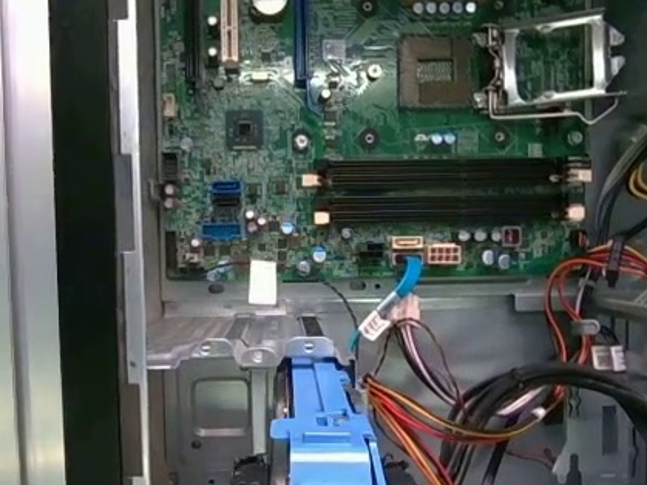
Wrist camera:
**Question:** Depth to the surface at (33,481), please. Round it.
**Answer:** The range from the camera to the surface at (33,481) is 36 centimeters.

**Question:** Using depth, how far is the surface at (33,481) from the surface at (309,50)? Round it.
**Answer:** Going straight from the surface at (33,481) to the surface at (309,50) covers 31 centimeters.

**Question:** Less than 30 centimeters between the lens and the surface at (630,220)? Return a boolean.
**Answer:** false

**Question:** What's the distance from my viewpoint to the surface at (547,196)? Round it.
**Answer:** The depth of the surface at (547,196) is 36 centimeters.

